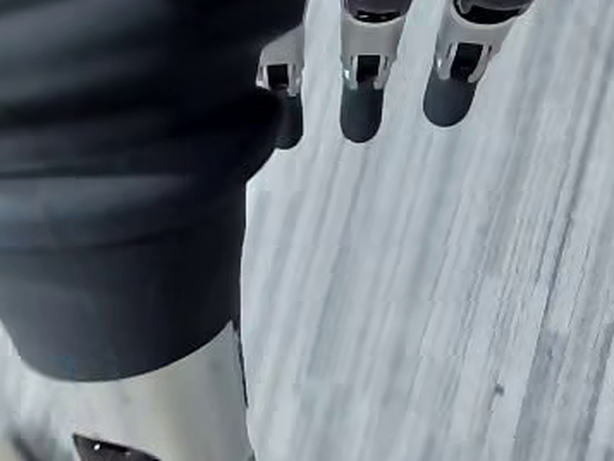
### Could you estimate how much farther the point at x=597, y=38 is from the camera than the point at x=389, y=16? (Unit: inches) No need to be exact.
19 in.

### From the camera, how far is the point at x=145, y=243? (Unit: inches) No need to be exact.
2 in.

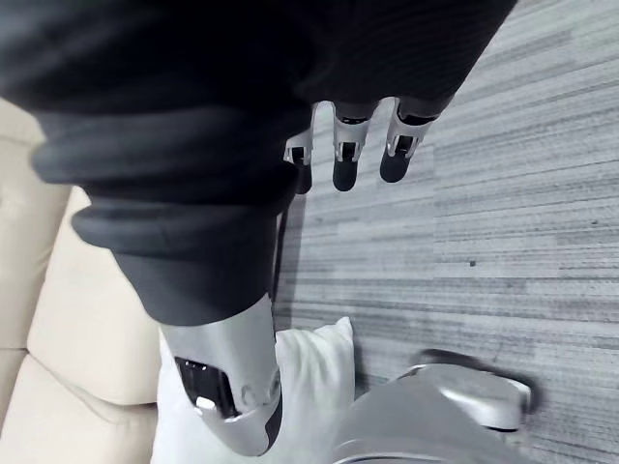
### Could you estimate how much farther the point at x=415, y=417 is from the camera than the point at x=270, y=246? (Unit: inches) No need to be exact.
4 in.

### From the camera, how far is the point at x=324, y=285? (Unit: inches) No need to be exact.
29 in.

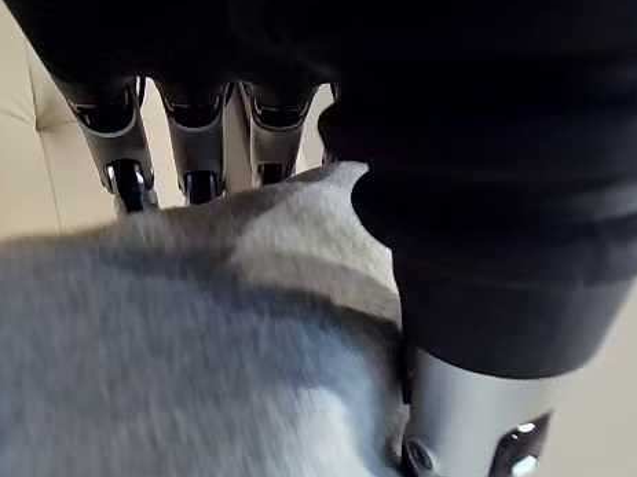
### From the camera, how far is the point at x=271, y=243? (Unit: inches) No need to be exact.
5 in.

